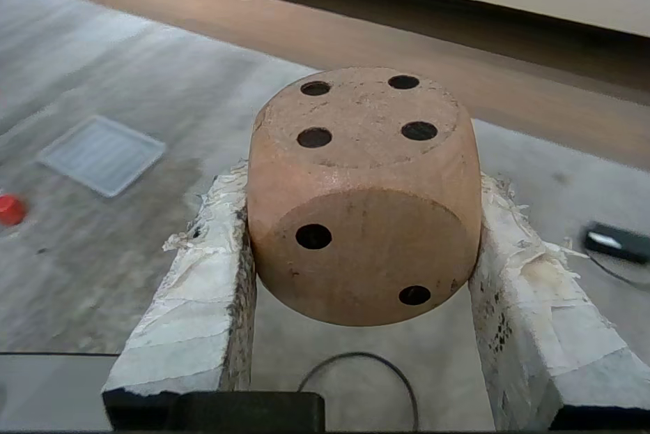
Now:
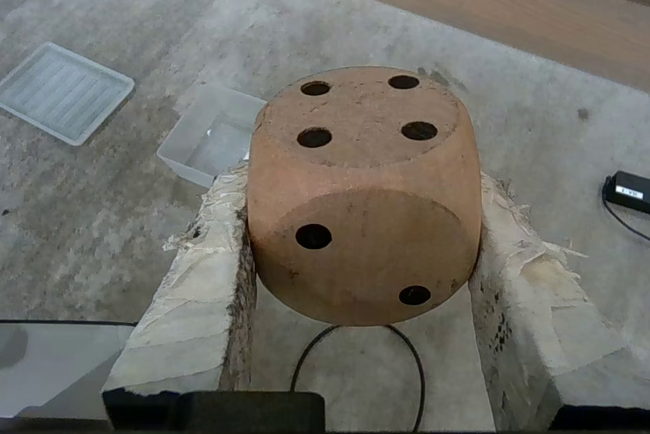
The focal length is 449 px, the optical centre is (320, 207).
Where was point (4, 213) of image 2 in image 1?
[40, 251]
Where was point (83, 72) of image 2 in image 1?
[122, 138]
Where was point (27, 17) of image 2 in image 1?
[78, 96]
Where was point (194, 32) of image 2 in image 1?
[220, 109]
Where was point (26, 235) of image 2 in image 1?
[58, 271]
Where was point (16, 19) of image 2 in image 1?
[69, 98]
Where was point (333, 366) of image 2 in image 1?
[332, 390]
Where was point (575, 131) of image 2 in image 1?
[553, 191]
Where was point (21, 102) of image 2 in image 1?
[67, 161]
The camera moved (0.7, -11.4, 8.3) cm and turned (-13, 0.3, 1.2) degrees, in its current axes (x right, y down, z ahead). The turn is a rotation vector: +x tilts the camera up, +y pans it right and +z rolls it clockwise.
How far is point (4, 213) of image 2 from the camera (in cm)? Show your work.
In image 1: (40, 251)
Lens distortion: small
With the camera's turn undone = (40, 251) rotated by (13, -0.3, -1.2) degrees = (36, 155)
Shift in y = 155 − 213 = -58 px
Pixels from centre = 155 − 207 = -52 px
Depth = (focal length × move down − pixels from centre × move ahead) ÷ shift = (449 × (-11.4) − (-52) × 8.3) ÷ (-58) = (-5118.6 − (-431.6)) ÷ (-58) = -4687 ÷ (-58) = 80.8 cm
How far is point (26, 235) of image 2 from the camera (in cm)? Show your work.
In image 1: (58, 271)
Lens distortion: small
With the camera's turn undone = (58, 271) rotated by (13, -0.3, -1.2) degrees = (57, 174)
Shift in y = 174 − 235 = -61 px
Pixels from centre = 174 − 207 = -33 px
Depth = (focal length × move down − pixels from centre × move ahead) ÷ shift = (449 × (-11.4) − (-33) × 8.3) ÷ (-61) = (-5118.6 − (-273.9)) ÷ (-61) = -4844.7 ÷ (-61) = 79.4 cm
